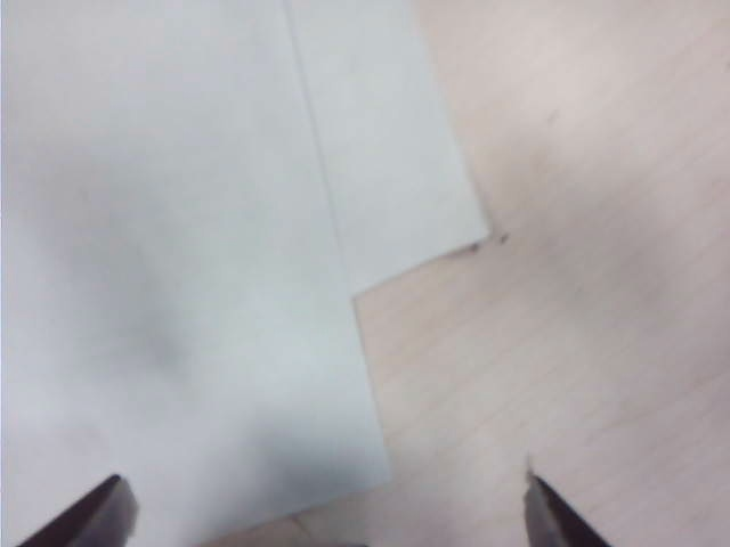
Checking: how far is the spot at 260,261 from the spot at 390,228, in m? That's roughly 0.032 m.
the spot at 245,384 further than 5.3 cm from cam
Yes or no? Yes.
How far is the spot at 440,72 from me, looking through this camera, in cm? It's 11.8 cm away.
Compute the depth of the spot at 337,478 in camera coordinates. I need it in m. Estimated at 0.143 m.
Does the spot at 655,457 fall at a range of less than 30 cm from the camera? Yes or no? Yes.
